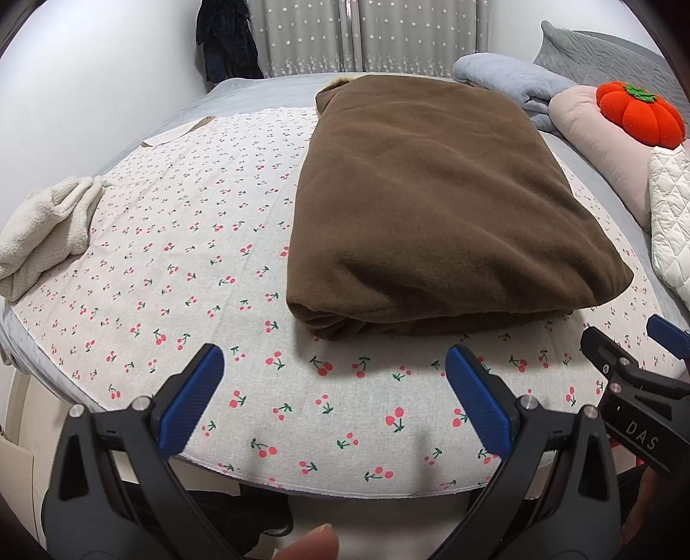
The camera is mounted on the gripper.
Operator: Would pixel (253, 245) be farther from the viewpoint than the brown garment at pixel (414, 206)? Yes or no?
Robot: Yes
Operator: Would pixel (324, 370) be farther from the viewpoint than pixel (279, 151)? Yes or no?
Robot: No
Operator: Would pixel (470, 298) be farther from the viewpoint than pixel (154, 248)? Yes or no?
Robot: No
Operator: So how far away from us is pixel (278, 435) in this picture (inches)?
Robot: 5.9
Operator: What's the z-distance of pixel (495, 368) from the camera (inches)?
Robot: 6.6
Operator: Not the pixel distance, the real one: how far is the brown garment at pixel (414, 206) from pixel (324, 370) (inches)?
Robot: 5.0
